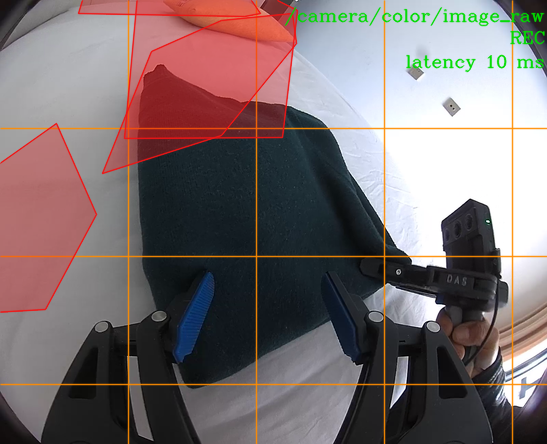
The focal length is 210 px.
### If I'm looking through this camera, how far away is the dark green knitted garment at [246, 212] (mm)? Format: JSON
{"value_mm": 172}

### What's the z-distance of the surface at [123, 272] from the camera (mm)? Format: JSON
{"value_mm": 146}

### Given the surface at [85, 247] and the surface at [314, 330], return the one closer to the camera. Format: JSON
{"value": "surface at [85, 247]"}

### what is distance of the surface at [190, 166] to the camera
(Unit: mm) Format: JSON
{"value_mm": 157}

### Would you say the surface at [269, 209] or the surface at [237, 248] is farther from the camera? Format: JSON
{"value": "surface at [269, 209]"}

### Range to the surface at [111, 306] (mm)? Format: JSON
{"value_mm": 128}

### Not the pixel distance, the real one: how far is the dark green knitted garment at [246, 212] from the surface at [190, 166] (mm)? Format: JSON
{"value_mm": 59}

